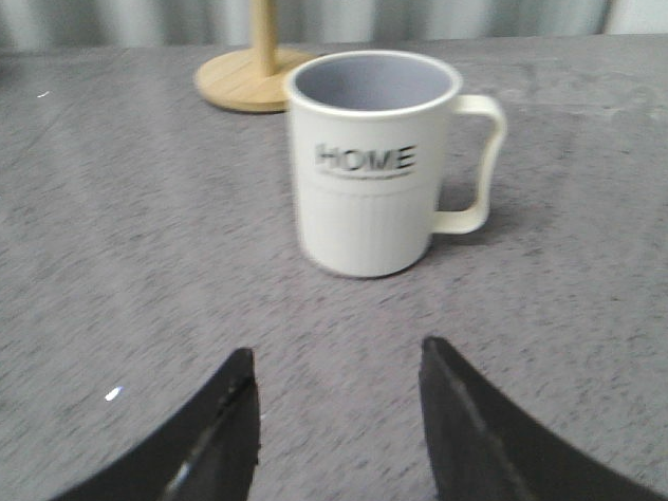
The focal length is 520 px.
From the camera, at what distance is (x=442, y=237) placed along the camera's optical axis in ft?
1.042

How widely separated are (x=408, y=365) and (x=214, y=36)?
0.529m

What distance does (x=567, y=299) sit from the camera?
0.275m

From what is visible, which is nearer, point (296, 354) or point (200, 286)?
point (296, 354)

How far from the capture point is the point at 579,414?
22.2 cm

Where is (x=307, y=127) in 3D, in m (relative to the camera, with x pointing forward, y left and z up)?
(0.242, 0.013, 0.057)

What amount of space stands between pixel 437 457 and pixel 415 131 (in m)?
0.162

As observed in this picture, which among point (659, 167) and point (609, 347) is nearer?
point (609, 347)

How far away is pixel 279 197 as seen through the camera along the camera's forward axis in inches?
13.88

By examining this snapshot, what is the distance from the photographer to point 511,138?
0.415 metres

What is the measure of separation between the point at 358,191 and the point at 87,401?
153 millimetres

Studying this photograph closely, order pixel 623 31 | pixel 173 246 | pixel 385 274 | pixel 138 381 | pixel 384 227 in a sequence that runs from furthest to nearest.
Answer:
pixel 623 31, pixel 173 246, pixel 385 274, pixel 384 227, pixel 138 381

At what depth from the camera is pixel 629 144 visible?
0.407 meters

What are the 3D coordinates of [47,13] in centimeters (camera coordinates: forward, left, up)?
(59.6, 33.1, 27.4)

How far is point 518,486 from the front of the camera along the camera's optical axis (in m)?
0.064

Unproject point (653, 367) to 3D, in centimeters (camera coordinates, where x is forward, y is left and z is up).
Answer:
(24.1, -14.5, -5.3)

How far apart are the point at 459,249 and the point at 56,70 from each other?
0.466 meters

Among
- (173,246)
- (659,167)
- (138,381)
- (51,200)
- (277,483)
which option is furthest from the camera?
(659,167)

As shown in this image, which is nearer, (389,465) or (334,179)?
(389,465)

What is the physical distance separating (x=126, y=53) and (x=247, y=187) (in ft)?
1.067

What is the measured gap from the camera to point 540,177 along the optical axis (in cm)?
37.1

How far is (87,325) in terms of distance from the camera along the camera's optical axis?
26.2 centimetres

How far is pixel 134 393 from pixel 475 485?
7.43 inches
